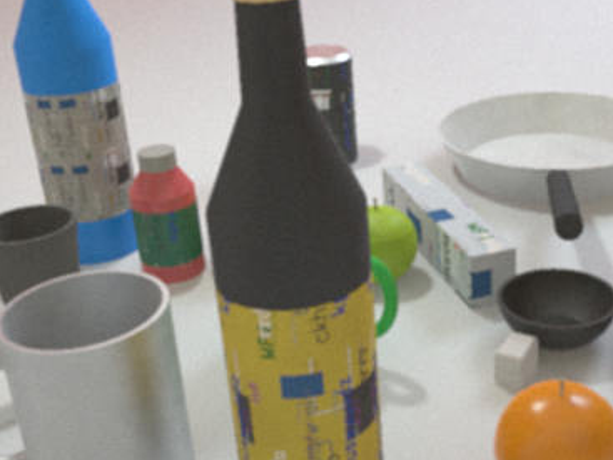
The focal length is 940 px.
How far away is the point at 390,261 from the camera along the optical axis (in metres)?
0.725

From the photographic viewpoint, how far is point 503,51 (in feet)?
4.531

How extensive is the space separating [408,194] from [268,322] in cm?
39.0

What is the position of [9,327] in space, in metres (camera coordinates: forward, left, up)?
(0.533, 0.159, -0.052)

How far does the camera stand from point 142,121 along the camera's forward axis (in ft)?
3.902

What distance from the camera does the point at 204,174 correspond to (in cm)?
100.7

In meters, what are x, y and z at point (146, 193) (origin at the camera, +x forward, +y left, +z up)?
(0.760, 0.125, 0.029)

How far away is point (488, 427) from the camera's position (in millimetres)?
575

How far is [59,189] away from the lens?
2.650 ft

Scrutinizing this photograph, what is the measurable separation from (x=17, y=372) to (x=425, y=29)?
1.165 m

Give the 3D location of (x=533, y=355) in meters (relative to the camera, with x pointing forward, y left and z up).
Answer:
(0.617, -0.152, -0.084)

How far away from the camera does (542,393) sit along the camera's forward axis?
492mm

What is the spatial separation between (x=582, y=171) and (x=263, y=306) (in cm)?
48.7

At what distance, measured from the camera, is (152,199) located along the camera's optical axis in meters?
0.758

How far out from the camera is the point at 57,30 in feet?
2.477
